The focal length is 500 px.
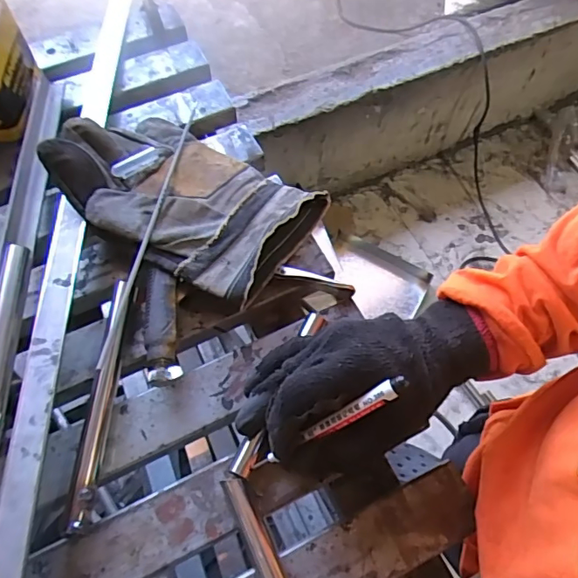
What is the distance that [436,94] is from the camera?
139.1 centimetres

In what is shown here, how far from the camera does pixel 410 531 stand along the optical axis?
355mm

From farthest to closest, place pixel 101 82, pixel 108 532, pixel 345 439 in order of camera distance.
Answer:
pixel 101 82, pixel 108 532, pixel 345 439

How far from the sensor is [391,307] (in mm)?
1401

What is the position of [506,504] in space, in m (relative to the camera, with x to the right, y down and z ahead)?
(0.149, 0.147, 0.340)

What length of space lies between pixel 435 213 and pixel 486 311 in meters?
1.283

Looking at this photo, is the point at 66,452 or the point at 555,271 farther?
the point at 66,452

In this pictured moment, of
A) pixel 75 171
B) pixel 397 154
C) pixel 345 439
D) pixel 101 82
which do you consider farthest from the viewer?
pixel 397 154

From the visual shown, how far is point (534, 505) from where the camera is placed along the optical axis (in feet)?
1.032

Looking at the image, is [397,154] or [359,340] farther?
[397,154]

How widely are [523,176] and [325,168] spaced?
68.1 centimetres

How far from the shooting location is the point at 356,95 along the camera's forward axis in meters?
1.247

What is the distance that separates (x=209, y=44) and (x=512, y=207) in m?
1.042

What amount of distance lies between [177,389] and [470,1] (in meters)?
1.646

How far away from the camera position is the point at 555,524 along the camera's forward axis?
0.289 metres

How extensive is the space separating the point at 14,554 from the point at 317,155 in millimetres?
1219

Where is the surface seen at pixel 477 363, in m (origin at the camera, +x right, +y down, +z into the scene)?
(0.130, 0.052, 0.344)

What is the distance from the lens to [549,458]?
31.4 centimetres

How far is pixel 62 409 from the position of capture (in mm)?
389

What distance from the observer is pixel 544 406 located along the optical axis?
14.23 inches

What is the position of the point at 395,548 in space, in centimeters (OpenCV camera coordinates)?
(7.5, 18.3, 35.1)

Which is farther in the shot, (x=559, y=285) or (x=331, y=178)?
(x=331, y=178)

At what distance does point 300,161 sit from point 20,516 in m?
1.163
